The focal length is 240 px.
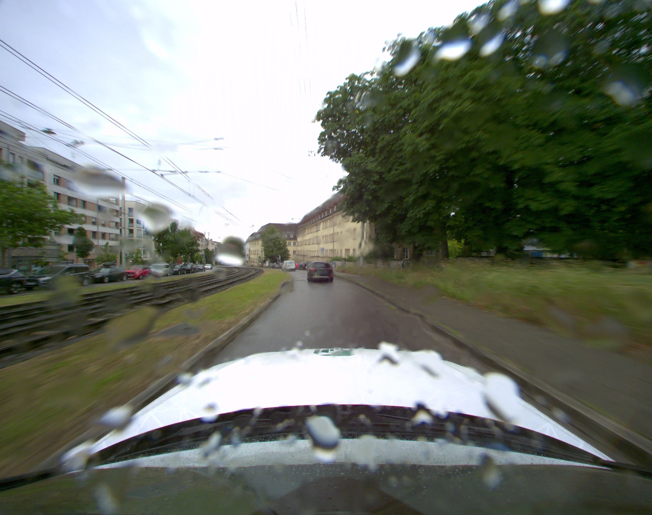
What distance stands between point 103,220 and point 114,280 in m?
44.1

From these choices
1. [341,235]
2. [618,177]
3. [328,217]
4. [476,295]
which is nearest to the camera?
[476,295]

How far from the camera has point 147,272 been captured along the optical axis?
93.3 ft

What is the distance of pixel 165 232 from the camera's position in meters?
39.4

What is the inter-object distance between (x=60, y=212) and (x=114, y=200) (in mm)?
53166

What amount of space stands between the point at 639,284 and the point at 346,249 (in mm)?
47878

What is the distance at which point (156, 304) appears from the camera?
390 inches

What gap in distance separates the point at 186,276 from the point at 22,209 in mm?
12438

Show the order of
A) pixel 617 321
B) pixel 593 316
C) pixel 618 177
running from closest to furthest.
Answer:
1. pixel 617 321
2. pixel 593 316
3. pixel 618 177

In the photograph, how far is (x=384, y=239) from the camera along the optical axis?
20.1m

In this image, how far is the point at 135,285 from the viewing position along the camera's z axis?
1609 centimetres

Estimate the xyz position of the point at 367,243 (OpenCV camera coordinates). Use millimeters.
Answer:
(6307, -2121, 41810)

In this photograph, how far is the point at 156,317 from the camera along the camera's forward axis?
643cm

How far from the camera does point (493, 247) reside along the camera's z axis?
463 inches

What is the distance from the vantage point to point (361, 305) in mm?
8126

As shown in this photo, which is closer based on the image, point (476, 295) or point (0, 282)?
point (476, 295)

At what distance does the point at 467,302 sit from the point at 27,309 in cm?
1574

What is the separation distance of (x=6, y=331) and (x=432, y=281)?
13779 mm

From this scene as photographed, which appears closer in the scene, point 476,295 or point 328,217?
point 476,295

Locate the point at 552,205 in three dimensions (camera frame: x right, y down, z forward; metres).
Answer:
(8.43, -1.91, 9.26)

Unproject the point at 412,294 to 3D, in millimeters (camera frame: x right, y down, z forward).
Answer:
(3138, 1446, 9397)

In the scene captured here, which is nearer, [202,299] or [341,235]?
[202,299]

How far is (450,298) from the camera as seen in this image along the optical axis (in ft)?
26.5
